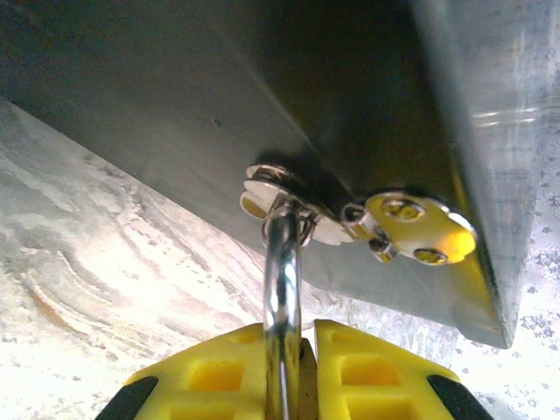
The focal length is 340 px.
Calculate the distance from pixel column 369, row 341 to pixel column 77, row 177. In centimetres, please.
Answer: approx. 9 centimetres
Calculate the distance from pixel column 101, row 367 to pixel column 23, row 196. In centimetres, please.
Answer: approx. 6 centimetres
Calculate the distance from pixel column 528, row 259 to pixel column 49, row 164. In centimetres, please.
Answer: approx. 74 centimetres
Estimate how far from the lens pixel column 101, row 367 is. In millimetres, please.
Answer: approx. 111 millimetres
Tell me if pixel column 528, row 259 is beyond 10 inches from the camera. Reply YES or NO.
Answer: YES
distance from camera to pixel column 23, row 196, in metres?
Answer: approx. 0.09 metres
